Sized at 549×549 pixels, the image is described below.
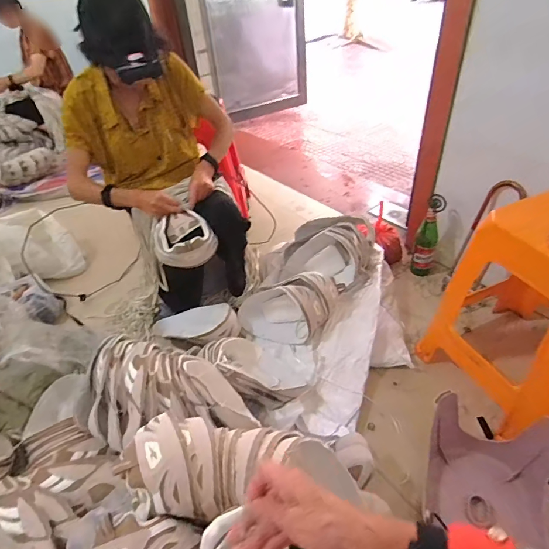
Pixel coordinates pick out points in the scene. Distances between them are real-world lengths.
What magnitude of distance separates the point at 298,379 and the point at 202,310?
38.2 cm

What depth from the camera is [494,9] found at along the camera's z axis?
921 mm

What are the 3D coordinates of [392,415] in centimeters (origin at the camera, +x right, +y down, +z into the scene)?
(31.8, 38.0, 101.0)

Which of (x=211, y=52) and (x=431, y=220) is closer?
(x=431, y=220)

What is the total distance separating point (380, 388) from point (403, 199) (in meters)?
1.121

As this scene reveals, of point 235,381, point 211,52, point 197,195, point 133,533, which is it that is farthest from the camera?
point 211,52

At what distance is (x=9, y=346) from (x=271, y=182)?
127.6 centimetres

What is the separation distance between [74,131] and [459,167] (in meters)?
1.184

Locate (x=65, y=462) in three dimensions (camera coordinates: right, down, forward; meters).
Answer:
(-0.410, 0.369, 0.734)

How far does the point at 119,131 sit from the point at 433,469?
1.222m

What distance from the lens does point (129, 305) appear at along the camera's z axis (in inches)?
52.32

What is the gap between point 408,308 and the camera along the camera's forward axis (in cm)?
129.2

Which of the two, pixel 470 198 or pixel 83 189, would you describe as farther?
pixel 470 198

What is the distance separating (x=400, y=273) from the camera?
1.365 meters

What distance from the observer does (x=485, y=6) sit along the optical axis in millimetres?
931

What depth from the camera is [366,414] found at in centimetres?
98.2

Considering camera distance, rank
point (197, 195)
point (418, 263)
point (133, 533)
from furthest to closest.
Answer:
point (418, 263) > point (197, 195) > point (133, 533)

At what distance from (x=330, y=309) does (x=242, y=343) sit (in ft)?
0.921

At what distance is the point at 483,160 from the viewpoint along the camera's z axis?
117.9 centimetres

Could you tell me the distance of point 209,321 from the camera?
1187 mm

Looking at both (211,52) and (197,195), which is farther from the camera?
(211,52)

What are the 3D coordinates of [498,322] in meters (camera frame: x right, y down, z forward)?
(0.741, 0.160, 1.239)

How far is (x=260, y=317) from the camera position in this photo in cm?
116.3
